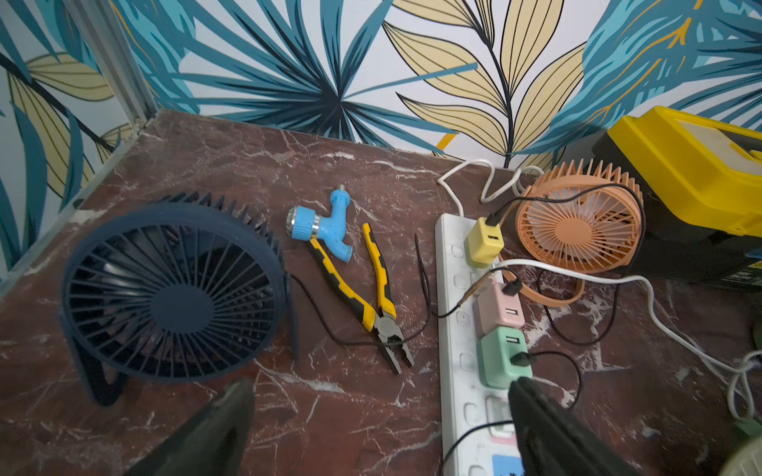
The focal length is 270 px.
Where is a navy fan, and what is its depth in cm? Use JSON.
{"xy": [174, 297], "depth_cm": 17.9}
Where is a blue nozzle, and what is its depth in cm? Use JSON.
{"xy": [326, 225], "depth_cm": 32.6}
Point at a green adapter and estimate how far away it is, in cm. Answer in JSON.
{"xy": [501, 359], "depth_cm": 23.2}
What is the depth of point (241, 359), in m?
0.211
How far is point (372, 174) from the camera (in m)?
0.438
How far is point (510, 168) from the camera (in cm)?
56.8
